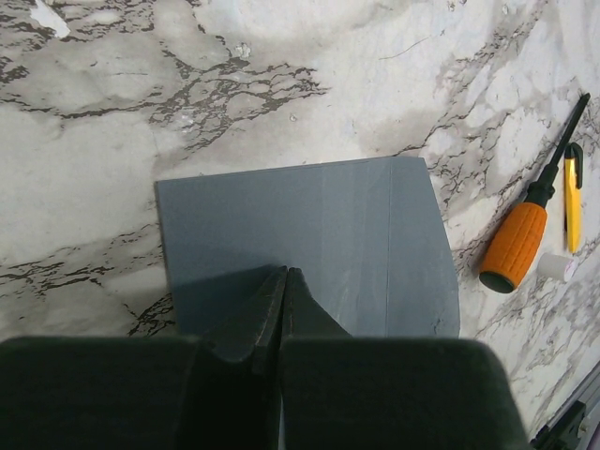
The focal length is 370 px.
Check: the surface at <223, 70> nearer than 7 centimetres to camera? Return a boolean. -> false
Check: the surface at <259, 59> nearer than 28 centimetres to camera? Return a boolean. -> true
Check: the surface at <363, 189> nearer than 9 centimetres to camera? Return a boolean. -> false
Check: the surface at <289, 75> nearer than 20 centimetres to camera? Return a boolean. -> true
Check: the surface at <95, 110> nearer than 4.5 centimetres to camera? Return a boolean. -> false
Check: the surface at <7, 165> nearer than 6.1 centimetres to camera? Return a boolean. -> false
